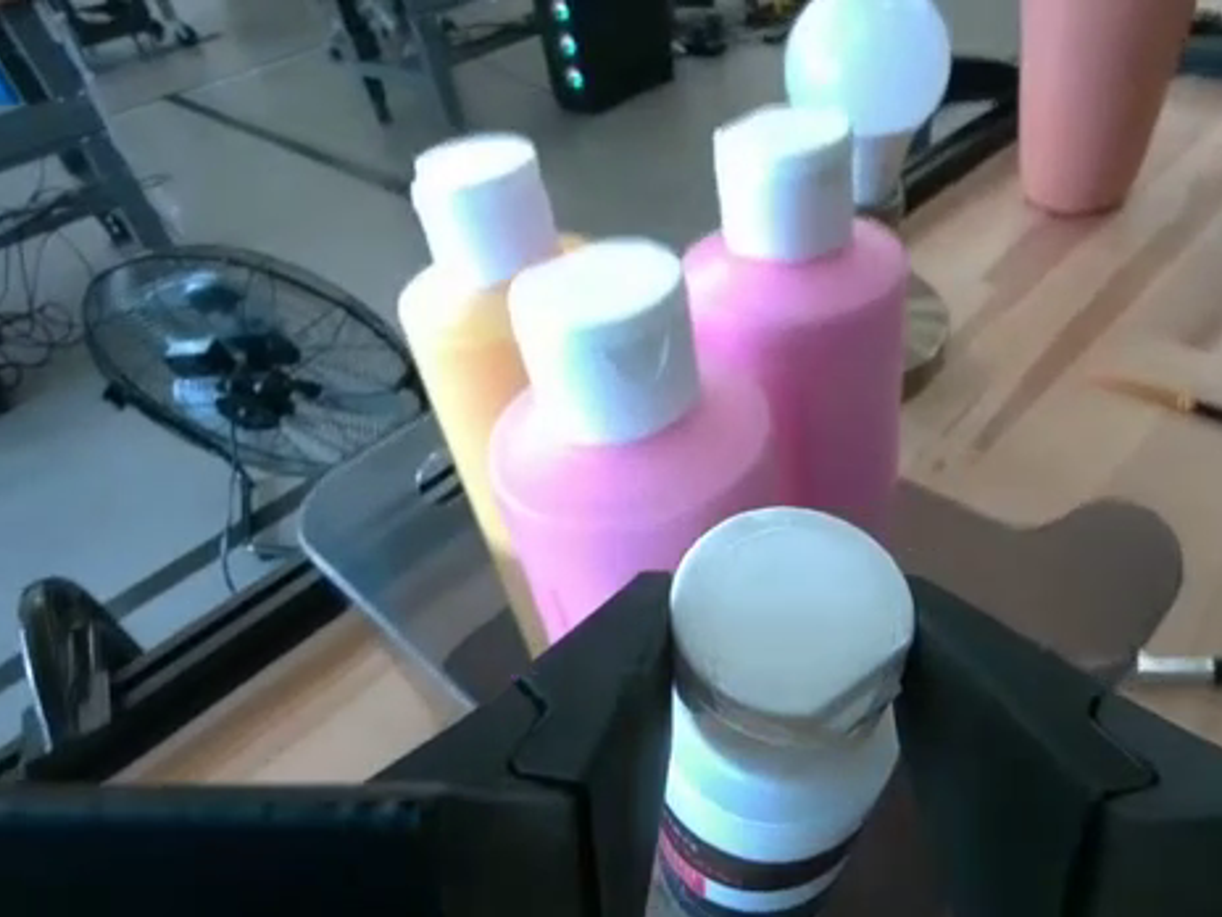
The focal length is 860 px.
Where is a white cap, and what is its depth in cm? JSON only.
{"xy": [599, 304], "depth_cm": 12.4}
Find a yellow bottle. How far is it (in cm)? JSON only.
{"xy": [480, 198], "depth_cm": 16.7}
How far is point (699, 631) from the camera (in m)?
0.092
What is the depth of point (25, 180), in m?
2.495
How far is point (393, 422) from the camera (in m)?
1.499
